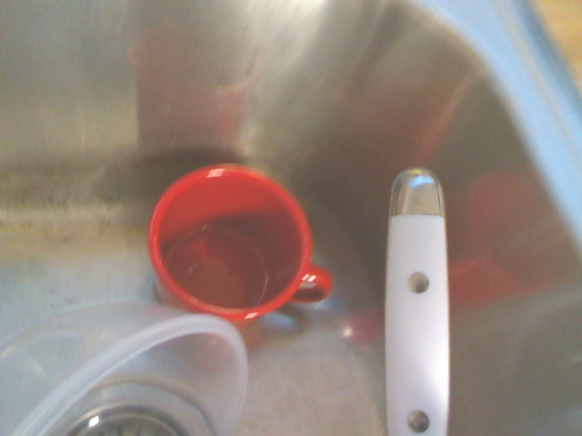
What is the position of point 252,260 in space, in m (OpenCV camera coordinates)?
(-0.027, 0.029, 0.394)

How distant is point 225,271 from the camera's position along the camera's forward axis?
0.390 meters

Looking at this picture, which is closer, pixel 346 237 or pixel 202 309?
pixel 202 309

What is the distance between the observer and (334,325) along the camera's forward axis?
40.0cm

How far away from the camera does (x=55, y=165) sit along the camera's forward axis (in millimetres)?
376

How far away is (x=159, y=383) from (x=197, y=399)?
2.6 centimetres

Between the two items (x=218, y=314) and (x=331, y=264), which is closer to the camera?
(x=218, y=314)

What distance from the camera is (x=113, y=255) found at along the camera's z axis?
38.0 centimetres

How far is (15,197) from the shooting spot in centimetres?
37.5

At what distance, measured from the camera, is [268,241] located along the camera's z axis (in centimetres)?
37.9

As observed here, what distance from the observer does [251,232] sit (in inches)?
15.29

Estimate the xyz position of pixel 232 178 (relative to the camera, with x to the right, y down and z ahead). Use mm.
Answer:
(-36, -25, 341)

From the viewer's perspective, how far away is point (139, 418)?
337 mm

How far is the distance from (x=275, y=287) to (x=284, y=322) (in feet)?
0.117

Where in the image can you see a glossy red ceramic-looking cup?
(232, 241)

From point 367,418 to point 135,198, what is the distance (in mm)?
225

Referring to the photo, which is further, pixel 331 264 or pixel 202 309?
pixel 331 264

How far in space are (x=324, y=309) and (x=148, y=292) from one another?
0.125 m
